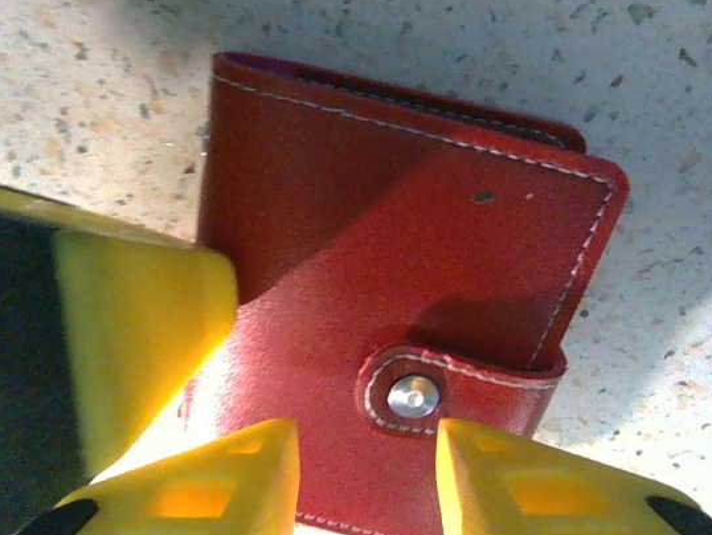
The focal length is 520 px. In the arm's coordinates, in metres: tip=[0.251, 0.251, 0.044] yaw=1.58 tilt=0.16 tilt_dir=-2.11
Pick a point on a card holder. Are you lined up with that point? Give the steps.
Card holder: pixel (408, 233)
Where the gripper would land: (375, 400)
Gap right in the picture ≈ 0.005 m
Gap up in the picture ≈ 0.035 m
Picture right, in the arm's axes = (cos(yaw), sin(yaw)) = (cos(1.58), sin(1.58)) = (-0.009, 1.000)
Picture up, in the arm's axes = (-sin(yaw), cos(yaw)) = (-1.000, -0.009)
Move = gap right × picture right + gap up × picture up = 0.005 × (-0.009, 1.000) + 0.035 × (-1.000, -0.009) = (-0.035, 0.005) m
Target = tip + move = (0.251, 0.251) + (-0.035, 0.005) = (0.216, 0.256) m
Length of the move = √((-0.035)² + 0.005²) = 0.035 m
Lined up (within 0.02 m)? 0.035 ≥ 0.02, so no
